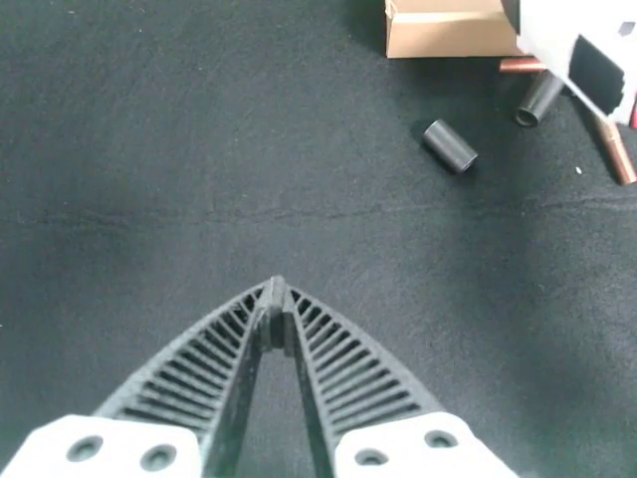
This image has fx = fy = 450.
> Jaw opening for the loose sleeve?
1.7 cm
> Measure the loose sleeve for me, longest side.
3.4 cm
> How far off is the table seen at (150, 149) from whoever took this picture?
30.9 cm
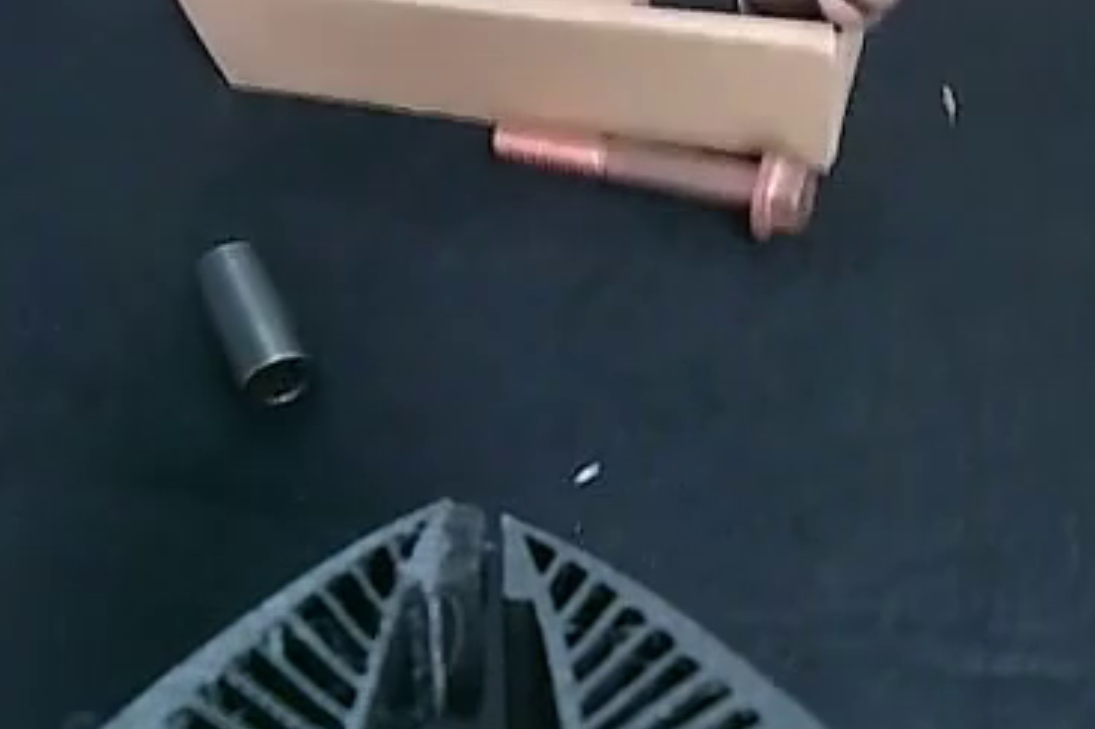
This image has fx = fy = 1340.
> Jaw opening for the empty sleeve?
1.5 cm
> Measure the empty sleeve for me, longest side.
3.6 cm
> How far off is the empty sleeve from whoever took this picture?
27.6 cm
